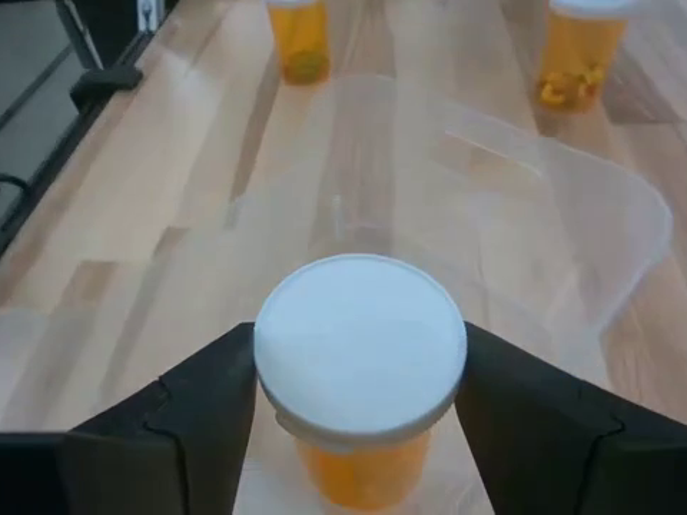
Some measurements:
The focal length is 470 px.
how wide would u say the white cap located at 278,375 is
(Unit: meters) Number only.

0.041

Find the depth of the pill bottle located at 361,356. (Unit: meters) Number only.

0.090

